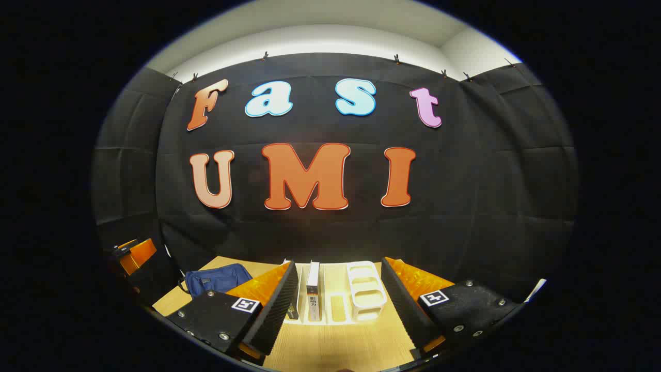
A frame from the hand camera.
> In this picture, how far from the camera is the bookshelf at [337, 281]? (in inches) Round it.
around 22 inches
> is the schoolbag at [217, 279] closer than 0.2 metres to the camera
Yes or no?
no
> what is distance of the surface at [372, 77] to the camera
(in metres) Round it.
around 0.68 metres
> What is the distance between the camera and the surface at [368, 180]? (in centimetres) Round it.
around 73 centimetres
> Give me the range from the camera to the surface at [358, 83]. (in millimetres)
around 676 millimetres
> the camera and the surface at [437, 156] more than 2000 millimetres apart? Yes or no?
no
